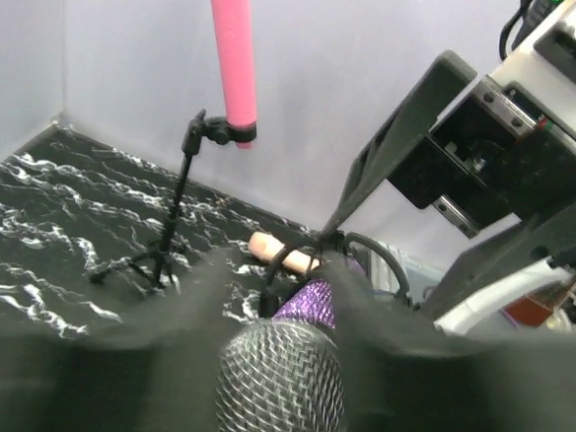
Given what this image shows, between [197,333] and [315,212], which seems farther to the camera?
[315,212]

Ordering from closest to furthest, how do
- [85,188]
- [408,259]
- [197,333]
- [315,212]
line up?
[197,333], [85,188], [315,212], [408,259]

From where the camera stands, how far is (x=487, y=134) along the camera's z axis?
0.221m

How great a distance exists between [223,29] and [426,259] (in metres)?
0.768

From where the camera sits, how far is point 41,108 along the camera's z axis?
74.1 cm

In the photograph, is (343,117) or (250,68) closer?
(250,68)

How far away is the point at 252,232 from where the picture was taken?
2.602ft

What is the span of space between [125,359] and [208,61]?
2.409 feet

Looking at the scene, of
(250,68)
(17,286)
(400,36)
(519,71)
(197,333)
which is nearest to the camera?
(197,333)

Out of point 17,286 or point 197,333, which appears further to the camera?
point 17,286

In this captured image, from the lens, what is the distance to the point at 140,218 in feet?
2.328

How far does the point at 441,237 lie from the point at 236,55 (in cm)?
69.0

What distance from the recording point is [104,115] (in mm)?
807

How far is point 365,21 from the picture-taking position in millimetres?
605

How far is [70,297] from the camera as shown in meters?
0.563

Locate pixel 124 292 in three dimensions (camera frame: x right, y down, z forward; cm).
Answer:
(-25.5, 12.0, 60.0)

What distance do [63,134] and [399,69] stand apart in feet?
2.183

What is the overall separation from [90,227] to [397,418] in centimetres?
71.3

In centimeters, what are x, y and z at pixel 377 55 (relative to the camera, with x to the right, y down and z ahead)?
(14.8, -26.5, 63.5)

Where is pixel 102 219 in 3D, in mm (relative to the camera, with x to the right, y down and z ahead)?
(-328, 6, 675)

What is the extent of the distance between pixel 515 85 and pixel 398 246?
74.9 centimetres

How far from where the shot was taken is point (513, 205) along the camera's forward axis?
0.746 ft

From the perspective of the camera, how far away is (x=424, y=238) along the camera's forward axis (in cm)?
90.1
